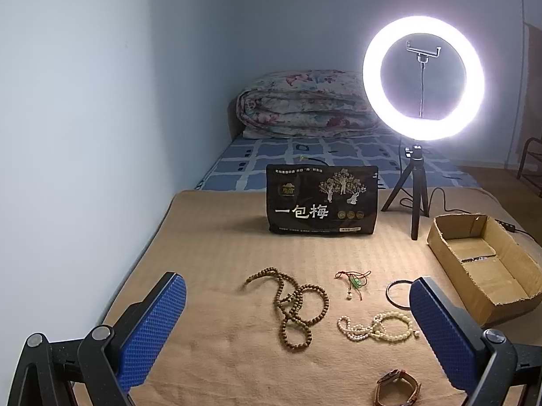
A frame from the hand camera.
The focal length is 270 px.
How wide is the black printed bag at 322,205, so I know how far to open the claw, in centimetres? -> roughly 14.7 cm
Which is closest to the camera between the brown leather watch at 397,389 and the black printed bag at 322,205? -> the brown leather watch
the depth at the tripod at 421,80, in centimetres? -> roughly 47.0 cm
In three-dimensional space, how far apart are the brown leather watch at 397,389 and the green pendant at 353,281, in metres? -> roughly 0.217 m
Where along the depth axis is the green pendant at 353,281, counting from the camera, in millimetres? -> roughly 460 mm
